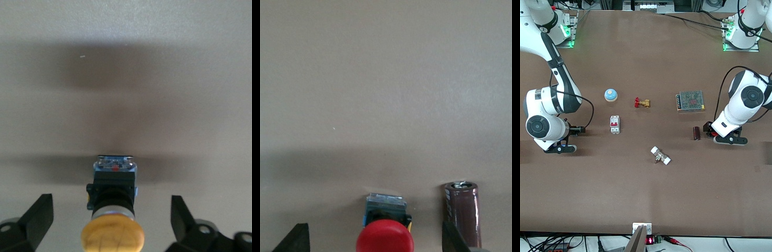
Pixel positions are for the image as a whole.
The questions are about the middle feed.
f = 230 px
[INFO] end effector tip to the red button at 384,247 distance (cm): 1.5
